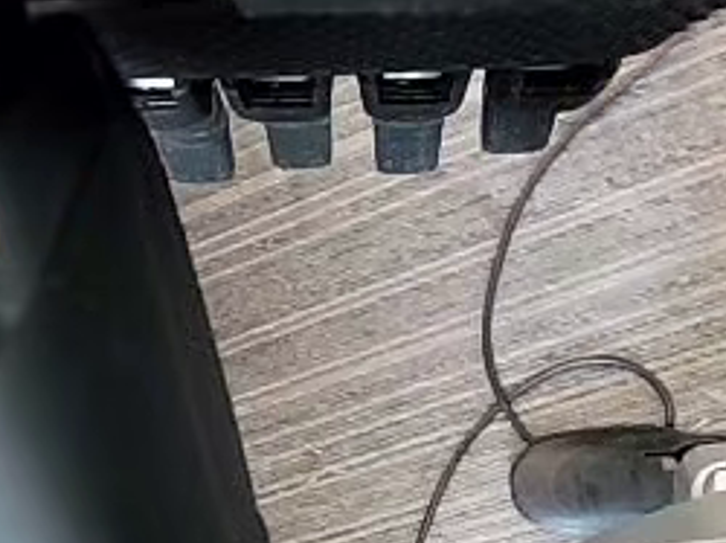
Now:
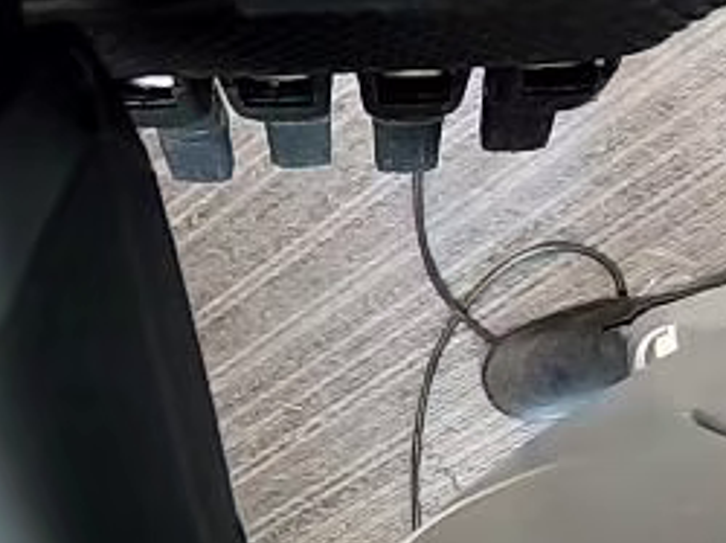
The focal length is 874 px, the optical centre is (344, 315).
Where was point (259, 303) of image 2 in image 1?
[308, 339]
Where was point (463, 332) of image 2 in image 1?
[501, 421]
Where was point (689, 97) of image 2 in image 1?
out of view
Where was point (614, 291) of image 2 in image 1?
[662, 421]
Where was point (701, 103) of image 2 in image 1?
out of view
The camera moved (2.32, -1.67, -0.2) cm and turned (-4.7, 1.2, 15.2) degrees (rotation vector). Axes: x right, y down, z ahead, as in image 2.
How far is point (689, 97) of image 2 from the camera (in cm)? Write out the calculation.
Match in image 1: out of view, so can't triangulate
Depth by eye ≈ 56.6 cm
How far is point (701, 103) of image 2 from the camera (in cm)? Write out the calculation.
Match in image 1: out of view, so can't triangulate
Depth by eye ≈ 56.5 cm
